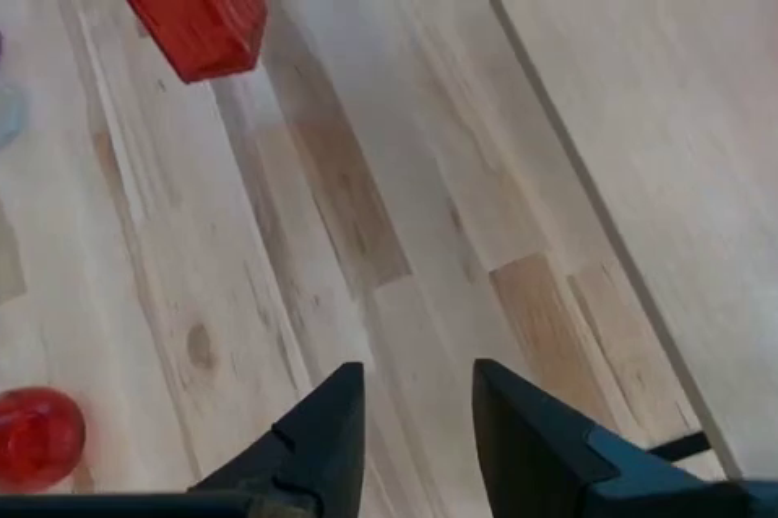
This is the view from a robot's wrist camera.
What is the Euclidean distance from the gripper fingertips to the ribbed red tumbler-shaped vase seen at (7,445), in inches?
Around 12.1 in.
